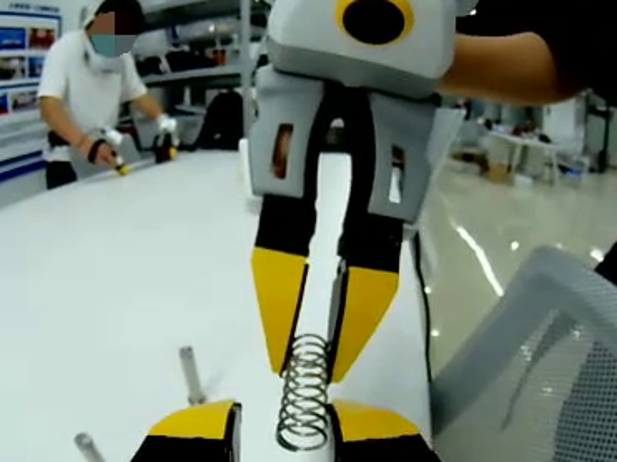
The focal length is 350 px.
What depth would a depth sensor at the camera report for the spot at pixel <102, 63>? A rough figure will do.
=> 1.12 m.
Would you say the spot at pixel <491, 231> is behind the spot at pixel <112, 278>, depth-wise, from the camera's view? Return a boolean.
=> True
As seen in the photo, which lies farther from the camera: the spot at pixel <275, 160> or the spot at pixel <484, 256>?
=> The spot at pixel <484, 256>.
